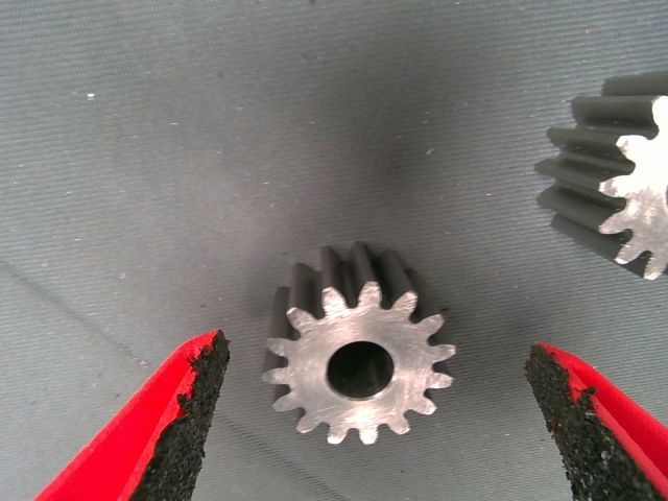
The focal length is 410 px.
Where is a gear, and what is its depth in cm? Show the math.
Location: (358, 371)
Edges: (329, 442), (397, 259)
Size in the image = sqrt((397 - 329)**2 + (442 - 259)**2) = 195 px
Physical size ~ 4.5 cm
Depth = focal length * physical size / size in the image = 410 * 4.5 / 195 = 9.5 cm
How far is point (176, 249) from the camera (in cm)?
10.0
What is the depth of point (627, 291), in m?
0.11
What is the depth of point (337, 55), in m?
0.09
